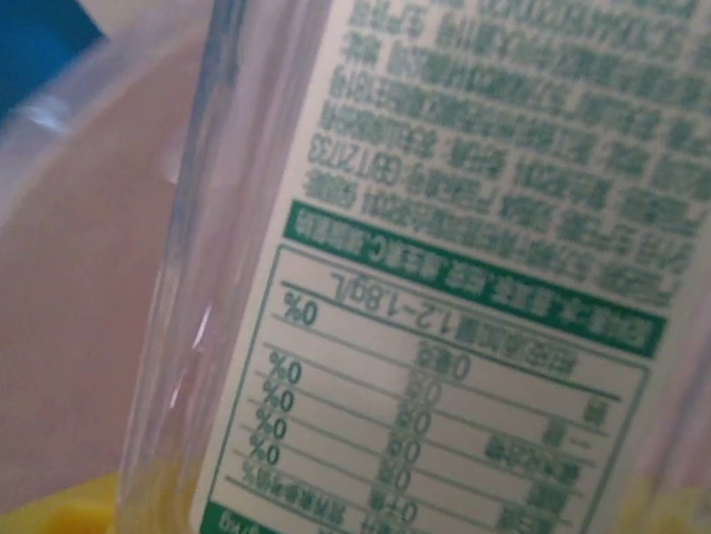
- depth at the spot at (154, 79): 17.8 cm
- the spot at (65, 171) range from camera: 16.8 cm
- dist the spot at (513, 287) to the spot at (154, 79): 15.8 cm
- camera-to-spot at (146, 138) distance: 18.7 cm
- sensor-to-spot at (333, 317) distance: 6.2 cm
- estimated depth of the spot at (247, 486): 6.2 cm
- the spot at (513, 287) depth value: 5.7 cm
- straight-line distance the spot at (295, 423) to the spot at (65, 171): 14.1 cm
